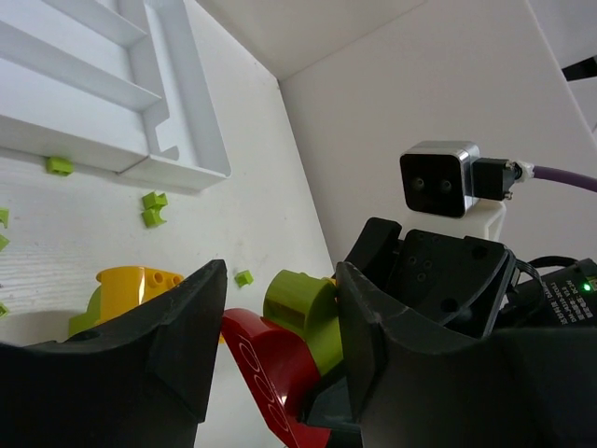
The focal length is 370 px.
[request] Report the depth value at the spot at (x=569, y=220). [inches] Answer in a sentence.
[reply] From the viewpoint of this photo, the spot at (x=569, y=220) is 26.4 in away.
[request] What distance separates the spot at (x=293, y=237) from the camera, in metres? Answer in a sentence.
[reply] The camera sees the spot at (x=293, y=237) at a depth of 0.664 m.
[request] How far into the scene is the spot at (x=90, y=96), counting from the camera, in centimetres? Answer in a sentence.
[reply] The spot at (x=90, y=96) sits 33.4 cm from the camera.
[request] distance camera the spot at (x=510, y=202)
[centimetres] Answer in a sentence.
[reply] Measured from the camera, the spot at (x=510, y=202) is 71.2 cm away.
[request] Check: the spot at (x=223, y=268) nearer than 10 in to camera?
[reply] yep
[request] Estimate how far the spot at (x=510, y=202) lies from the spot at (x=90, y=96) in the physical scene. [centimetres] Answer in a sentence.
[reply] distance from the spot at (x=90, y=96) to the spot at (x=510, y=202) is roughly 72.0 cm
